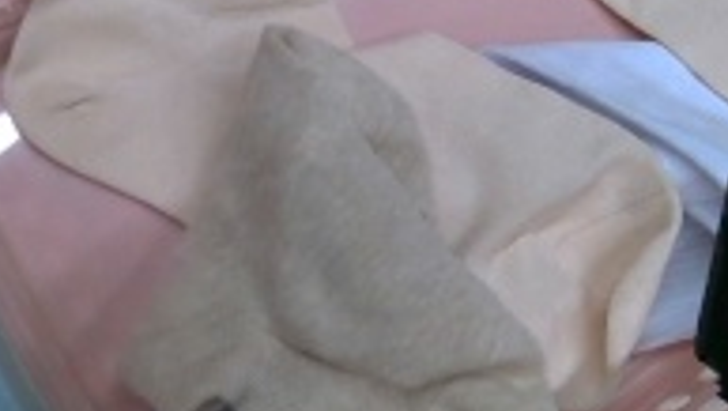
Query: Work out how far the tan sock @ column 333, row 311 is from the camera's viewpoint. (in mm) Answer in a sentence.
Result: Looking through the camera, the tan sock @ column 333, row 311 is about 186 millimetres away.
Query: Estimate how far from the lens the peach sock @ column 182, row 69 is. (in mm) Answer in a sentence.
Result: The picture puts the peach sock @ column 182, row 69 at a depth of 223 millimetres.
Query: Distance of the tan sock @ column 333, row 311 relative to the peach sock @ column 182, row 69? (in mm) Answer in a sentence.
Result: The Euclidean distance from the peach sock @ column 182, row 69 to the tan sock @ column 333, row 311 measures 84 millimetres.
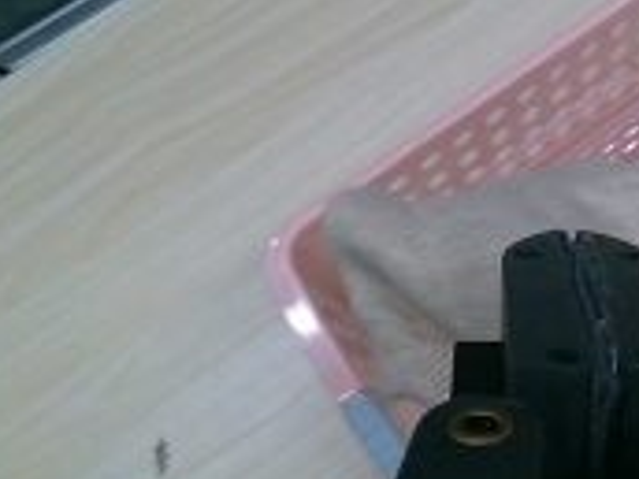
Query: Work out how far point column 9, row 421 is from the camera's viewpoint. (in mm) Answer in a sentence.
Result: Looking through the camera, point column 9, row 421 is about 399 millimetres away.
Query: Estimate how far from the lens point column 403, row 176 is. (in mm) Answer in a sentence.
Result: The picture puts point column 403, row 176 at a depth of 302 millimetres.
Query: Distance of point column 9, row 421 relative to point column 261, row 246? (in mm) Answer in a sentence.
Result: The Euclidean distance from point column 261, row 246 to point column 9, row 421 measures 136 millimetres.
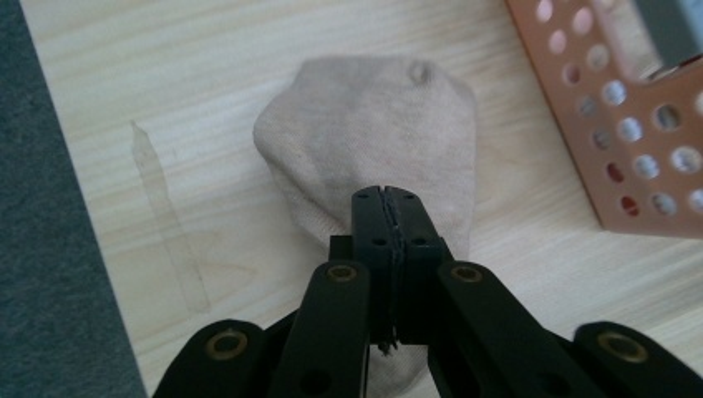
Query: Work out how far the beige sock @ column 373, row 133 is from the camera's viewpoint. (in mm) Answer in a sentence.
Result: Looking through the camera, the beige sock @ column 373, row 133 is about 139 millimetres away.
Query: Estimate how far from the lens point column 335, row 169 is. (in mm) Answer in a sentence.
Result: The picture puts point column 335, row 169 at a depth of 136 millimetres.
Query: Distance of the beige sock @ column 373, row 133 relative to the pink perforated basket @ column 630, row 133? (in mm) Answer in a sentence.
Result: The Euclidean distance from the pink perforated basket @ column 630, row 133 to the beige sock @ column 373, row 133 measures 98 millimetres.
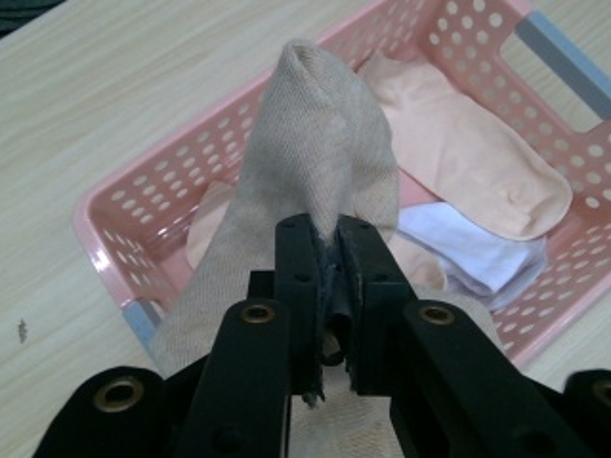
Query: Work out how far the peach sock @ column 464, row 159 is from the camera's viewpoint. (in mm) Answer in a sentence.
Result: Looking through the camera, the peach sock @ column 464, row 159 is about 319 millimetres away.
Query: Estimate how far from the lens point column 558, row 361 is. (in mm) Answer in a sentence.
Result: The picture puts point column 558, row 361 at a depth of 298 millimetres.
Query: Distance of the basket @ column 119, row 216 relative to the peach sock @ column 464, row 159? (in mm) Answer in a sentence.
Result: The Euclidean distance from the peach sock @ column 464, row 159 to the basket @ column 119, row 216 measures 249 millimetres.
